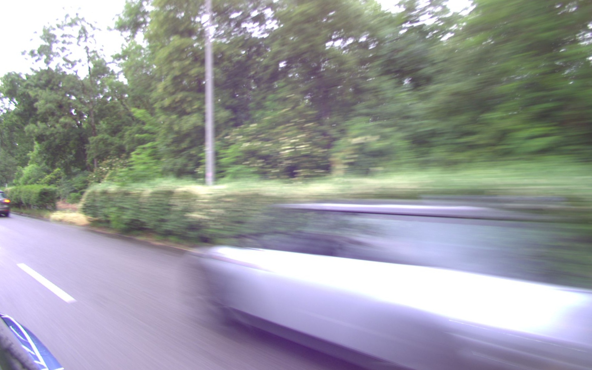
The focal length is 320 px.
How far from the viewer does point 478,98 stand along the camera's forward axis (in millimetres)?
11010

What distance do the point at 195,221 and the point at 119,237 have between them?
15.4ft

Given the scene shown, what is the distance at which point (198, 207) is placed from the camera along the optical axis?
7.54m

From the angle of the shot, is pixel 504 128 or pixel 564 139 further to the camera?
pixel 504 128

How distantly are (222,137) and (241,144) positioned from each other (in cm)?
211

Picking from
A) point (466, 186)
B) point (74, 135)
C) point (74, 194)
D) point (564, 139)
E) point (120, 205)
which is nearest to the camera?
point (466, 186)

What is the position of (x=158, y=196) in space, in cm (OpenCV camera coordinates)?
(-383, 32, 886)

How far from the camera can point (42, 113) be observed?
2728 centimetres

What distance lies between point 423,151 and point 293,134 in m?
5.83

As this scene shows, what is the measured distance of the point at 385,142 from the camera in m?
10.6

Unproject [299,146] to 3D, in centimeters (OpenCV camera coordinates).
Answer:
(16, -163, 1399)

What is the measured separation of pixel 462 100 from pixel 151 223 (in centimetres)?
1055

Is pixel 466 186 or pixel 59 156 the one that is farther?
pixel 59 156

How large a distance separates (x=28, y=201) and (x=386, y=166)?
846 inches

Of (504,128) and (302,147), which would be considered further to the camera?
(302,147)

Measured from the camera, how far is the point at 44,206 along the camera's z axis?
18.1 m

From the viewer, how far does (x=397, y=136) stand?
1077cm

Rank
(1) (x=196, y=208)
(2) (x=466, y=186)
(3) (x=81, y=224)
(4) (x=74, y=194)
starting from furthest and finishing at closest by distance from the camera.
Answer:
(4) (x=74, y=194) → (3) (x=81, y=224) → (1) (x=196, y=208) → (2) (x=466, y=186)

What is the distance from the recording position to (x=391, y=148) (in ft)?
32.8

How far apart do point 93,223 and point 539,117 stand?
1676cm

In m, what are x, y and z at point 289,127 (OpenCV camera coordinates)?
(-0.33, -2.63, 15.25)

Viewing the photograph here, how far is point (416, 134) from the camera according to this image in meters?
11.2

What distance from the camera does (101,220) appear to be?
13.2 metres
